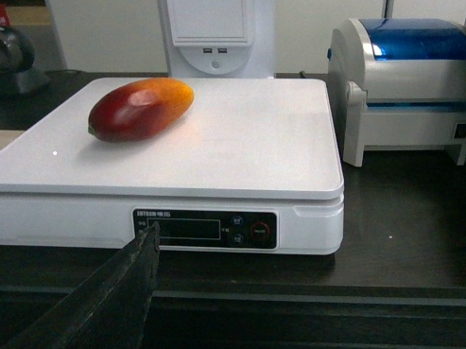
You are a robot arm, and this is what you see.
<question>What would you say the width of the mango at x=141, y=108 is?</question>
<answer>5.8 centimetres</answer>
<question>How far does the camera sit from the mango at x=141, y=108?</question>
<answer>37.9 centimetres</answer>
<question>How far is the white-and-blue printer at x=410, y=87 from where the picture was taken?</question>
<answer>46.7 centimetres</answer>
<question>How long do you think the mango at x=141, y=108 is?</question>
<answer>11.5 centimetres</answer>
